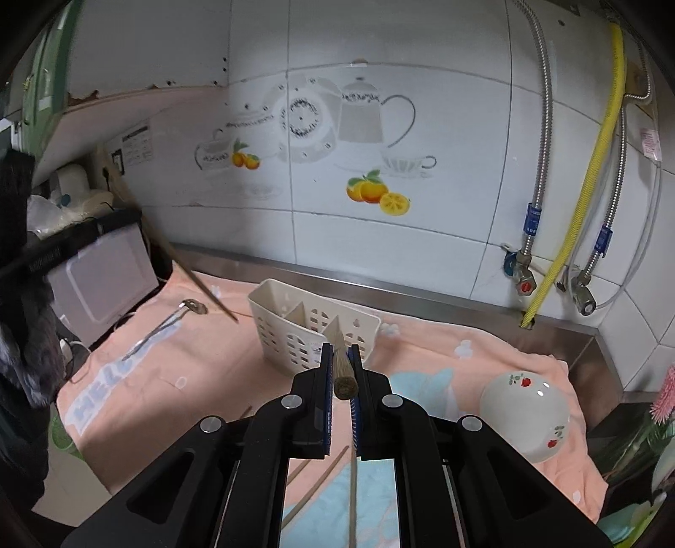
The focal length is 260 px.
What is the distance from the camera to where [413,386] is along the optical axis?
1.333ft

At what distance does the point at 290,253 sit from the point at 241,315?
0.181m

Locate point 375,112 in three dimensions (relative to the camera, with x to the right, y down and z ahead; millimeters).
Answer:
(55, -246, 304)

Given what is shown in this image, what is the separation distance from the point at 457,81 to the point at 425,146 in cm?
11.3

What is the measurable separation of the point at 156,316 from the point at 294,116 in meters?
0.513

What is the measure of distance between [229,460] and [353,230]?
0.397m

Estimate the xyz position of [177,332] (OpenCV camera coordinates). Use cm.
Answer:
(-34.6, 9.9, 48.4)

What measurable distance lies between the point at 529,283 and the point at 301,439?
356 millimetres

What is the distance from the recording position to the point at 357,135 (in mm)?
333

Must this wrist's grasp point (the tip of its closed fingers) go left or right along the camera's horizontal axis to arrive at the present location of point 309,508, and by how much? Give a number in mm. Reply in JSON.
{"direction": "left", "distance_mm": 37}

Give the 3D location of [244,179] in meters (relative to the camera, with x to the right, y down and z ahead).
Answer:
(-0.173, -0.201, 0.436)

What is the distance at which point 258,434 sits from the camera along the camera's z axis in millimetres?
63

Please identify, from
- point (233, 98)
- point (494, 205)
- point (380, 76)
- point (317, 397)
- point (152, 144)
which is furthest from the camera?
point (152, 144)

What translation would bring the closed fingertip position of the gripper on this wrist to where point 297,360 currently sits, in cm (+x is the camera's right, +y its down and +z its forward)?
(-6.0, 7.5, 25.1)

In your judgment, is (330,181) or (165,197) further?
(165,197)

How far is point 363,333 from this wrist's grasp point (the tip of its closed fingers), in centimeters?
24.1

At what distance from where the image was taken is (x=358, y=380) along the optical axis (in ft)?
0.313

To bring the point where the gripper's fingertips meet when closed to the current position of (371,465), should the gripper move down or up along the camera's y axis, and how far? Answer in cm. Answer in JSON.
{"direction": "down", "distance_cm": 21.1}

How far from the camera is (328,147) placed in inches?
14.09

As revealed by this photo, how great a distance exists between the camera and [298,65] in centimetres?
28.7

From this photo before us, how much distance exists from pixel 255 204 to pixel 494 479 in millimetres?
504

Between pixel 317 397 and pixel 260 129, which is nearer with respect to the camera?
pixel 317 397

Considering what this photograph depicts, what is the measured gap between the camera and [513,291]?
374 mm

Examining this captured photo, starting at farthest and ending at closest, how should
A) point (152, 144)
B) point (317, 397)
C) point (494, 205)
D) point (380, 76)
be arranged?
point (152, 144)
point (494, 205)
point (380, 76)
point (317, 397)

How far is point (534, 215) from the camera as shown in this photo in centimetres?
26.7

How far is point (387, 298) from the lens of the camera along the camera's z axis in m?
0.447

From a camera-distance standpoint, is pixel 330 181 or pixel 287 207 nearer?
pixel 330 181
